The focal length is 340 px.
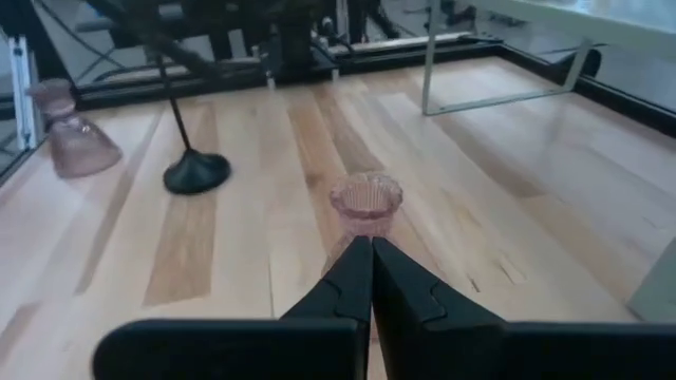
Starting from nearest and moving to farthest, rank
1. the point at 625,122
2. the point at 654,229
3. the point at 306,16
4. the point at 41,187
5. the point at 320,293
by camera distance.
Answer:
the point at 320,293 → the point at 654,229 → the point at 41,187 → the point at 625,122 → the point at 306,16

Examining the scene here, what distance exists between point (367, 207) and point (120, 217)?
256 millimetres

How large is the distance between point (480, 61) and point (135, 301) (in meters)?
0.626

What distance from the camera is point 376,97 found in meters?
0.506

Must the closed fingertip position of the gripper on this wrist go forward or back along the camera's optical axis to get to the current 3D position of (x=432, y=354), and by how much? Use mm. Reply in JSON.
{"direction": "back", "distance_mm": 57}

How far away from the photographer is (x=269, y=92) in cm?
54.3

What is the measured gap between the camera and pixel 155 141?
0.431 metres

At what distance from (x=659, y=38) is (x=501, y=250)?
155 mm

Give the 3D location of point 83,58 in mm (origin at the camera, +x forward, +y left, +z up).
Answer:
(562, 422, 221)

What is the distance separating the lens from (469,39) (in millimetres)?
654

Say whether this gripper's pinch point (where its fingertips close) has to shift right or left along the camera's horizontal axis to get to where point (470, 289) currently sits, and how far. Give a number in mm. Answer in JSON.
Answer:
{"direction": "right", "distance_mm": 80}

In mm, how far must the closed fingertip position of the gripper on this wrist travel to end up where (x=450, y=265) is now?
164

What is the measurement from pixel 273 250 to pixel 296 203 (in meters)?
0.060

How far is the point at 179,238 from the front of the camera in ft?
0.951

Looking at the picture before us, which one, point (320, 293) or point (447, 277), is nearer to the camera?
point (320, 293)

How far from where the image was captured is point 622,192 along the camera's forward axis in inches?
12.10

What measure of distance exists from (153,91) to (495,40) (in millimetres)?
607

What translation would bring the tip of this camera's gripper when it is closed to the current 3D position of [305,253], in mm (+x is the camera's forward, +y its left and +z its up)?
(160, 36, -30)

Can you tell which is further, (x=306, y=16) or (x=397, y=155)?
(x=306, y=16)

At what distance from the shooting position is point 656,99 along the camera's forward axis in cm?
40.9

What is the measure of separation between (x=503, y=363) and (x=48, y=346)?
28.3 centimetres

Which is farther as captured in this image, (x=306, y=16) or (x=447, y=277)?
(x=306, y=16)

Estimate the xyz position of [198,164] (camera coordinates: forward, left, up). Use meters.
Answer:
(0.349, 0.144, 0.028)

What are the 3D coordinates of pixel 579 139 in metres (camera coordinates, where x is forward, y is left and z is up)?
(0.384, -0.272, 0.059)

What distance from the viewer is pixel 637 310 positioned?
8.44 inches

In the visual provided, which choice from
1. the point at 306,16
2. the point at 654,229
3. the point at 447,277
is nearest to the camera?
the point at 447,277

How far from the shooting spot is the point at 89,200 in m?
0.339
